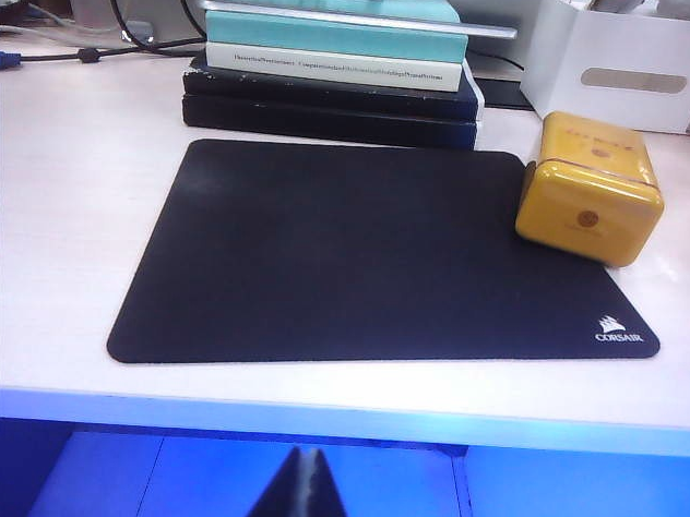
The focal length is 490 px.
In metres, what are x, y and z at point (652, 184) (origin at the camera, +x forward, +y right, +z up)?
(0.329, 0.206, 0.049)

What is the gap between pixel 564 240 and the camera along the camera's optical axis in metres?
0.352

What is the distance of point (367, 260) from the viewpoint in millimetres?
339

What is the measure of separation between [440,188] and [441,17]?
0.210 m

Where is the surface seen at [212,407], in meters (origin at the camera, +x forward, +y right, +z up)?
(0.249, -0.066, -0.074)

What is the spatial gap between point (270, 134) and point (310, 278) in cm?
23.2

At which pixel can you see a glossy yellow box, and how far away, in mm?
[589,189], 328 mm

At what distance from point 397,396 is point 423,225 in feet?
0.529

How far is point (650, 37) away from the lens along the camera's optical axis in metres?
0.519

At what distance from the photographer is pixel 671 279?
1.151ft

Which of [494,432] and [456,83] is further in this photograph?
[456,83]

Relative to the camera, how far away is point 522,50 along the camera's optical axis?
716mm

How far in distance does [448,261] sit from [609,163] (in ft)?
0.442

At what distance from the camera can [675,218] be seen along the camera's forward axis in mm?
420

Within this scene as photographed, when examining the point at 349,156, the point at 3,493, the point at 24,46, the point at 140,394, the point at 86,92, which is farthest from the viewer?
the point at 3,493

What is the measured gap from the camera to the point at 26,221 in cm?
35.0

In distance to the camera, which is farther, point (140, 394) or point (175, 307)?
point (175, 307)

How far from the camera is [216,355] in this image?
26.6 centimetres
